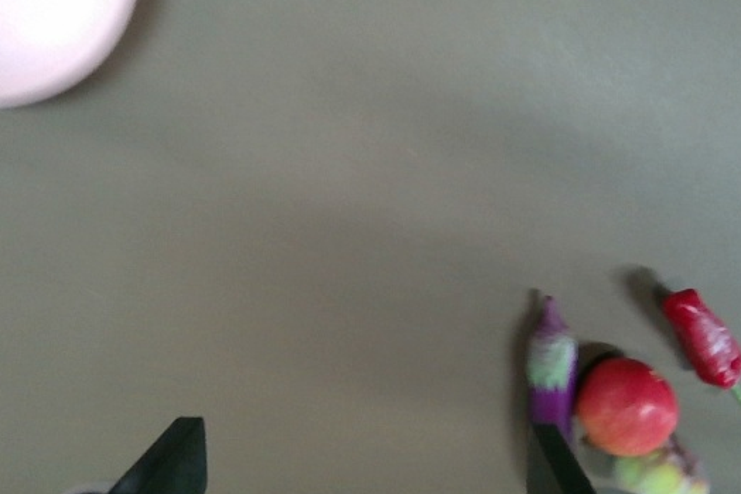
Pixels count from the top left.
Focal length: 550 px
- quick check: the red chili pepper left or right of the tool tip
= right
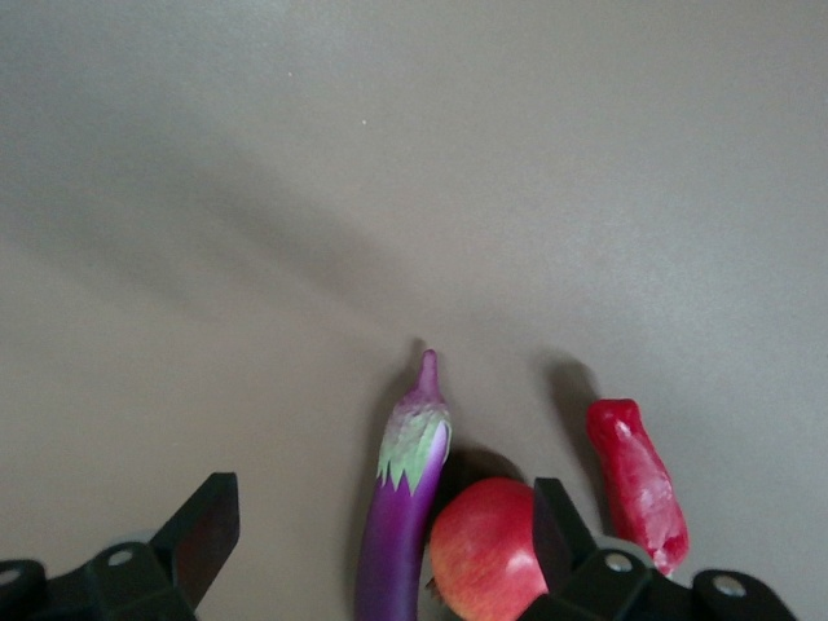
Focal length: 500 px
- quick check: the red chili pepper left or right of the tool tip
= right
